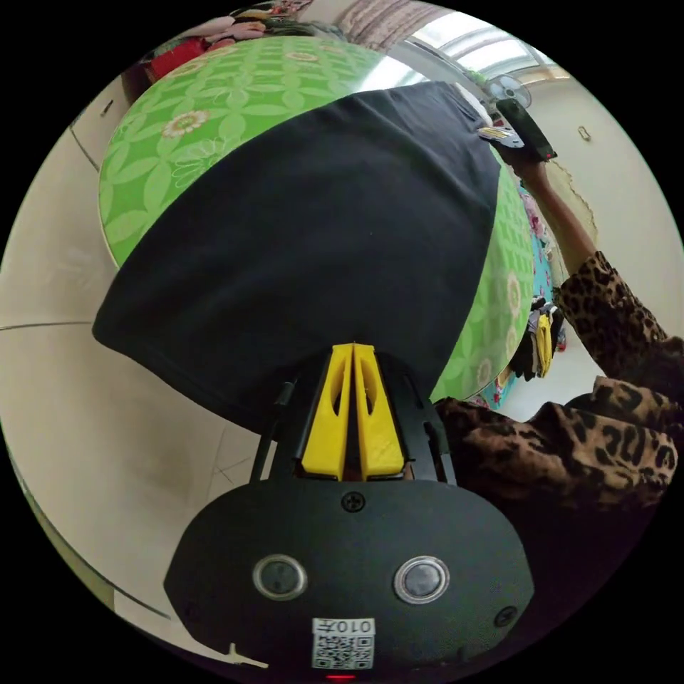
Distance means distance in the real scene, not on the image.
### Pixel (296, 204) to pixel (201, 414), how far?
Going straight from pixel (296, 204) to pixel (201, 414) covers 94.1 centimeters.

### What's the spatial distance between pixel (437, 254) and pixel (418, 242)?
Measured in 3D, the distance from pixel (437, 254) to pixel (418, 242) is 3.2 centimeters.

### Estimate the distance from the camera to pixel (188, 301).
Pixel (188, 301) is at a depth of 12.7 centimeters.

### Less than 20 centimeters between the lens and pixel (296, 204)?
yes

